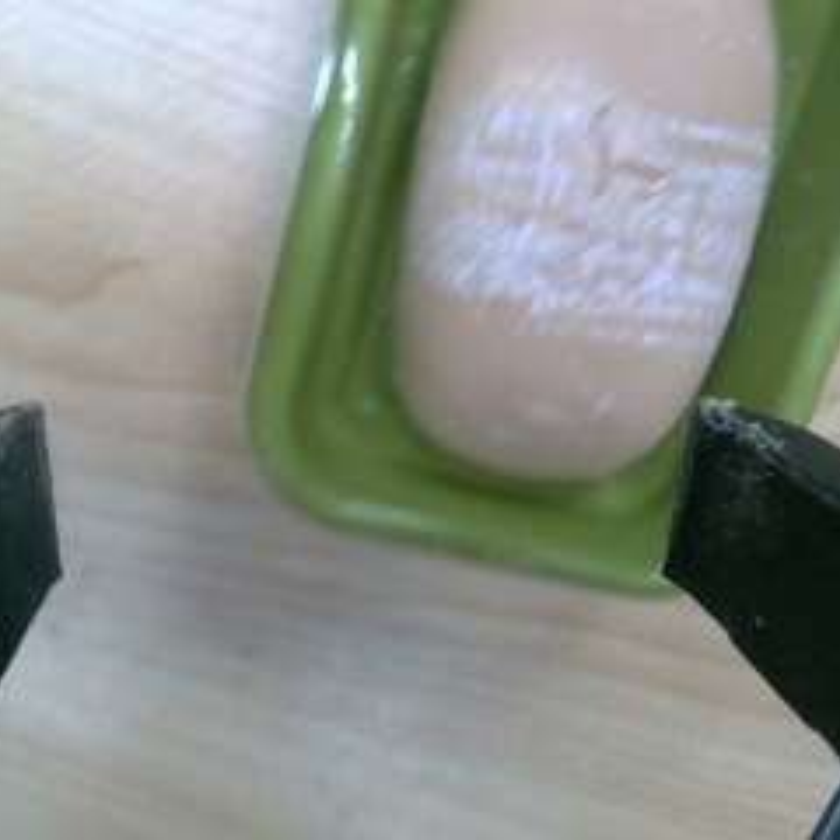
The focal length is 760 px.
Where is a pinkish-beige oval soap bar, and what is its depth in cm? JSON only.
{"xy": [586, 194], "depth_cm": 11.7}
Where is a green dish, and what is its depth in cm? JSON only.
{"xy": [351, 460], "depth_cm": 13.2}
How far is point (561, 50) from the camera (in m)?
0.113
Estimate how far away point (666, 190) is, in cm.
11.7
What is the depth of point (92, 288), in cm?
15.1
